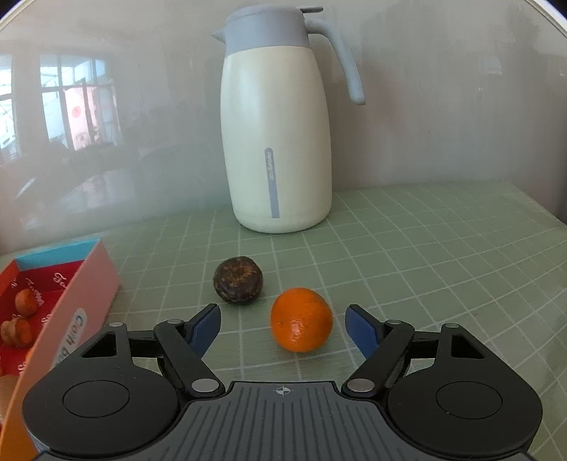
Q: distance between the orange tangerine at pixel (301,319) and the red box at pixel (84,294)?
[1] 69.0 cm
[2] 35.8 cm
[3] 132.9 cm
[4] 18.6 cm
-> [4]
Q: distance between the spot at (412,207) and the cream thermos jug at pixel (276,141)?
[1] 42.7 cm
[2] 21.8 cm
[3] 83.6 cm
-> [2]
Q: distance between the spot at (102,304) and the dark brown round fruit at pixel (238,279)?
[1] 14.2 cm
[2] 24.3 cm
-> [1]
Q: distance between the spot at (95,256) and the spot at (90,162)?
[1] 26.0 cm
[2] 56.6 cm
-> [1]
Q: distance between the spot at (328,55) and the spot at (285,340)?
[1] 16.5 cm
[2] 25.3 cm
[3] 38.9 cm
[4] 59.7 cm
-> [3]
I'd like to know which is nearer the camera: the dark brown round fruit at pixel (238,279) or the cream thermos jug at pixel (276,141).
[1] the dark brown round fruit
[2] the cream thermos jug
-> [1]
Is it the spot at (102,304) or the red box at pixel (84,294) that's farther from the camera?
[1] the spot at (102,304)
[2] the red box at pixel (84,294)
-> [1]
